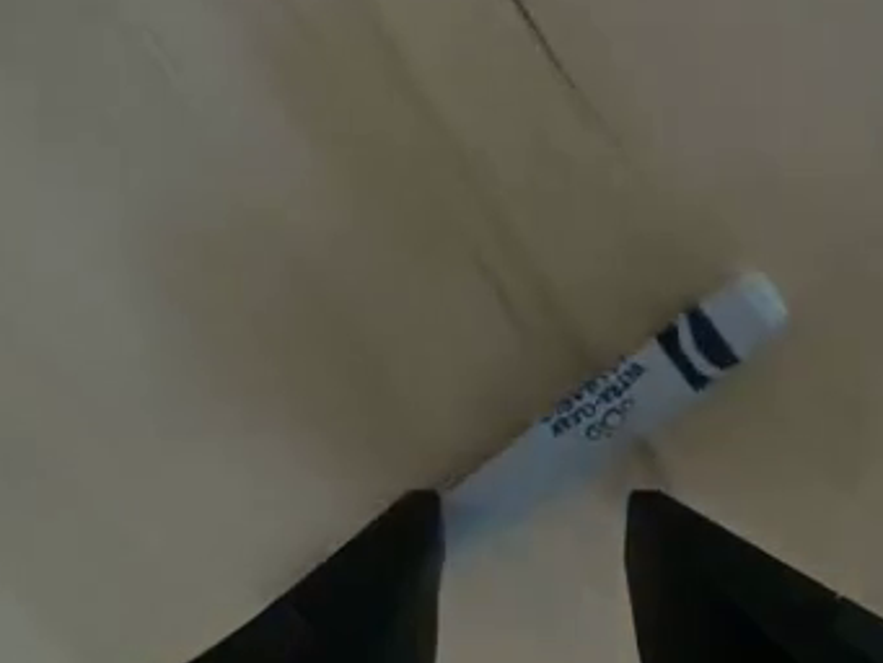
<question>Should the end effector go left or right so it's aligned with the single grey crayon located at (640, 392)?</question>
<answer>Right</answer>
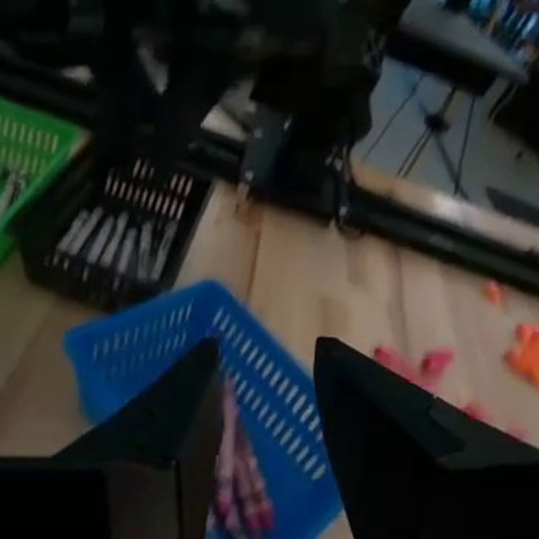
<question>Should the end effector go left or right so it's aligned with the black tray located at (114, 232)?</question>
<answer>Left</answer>
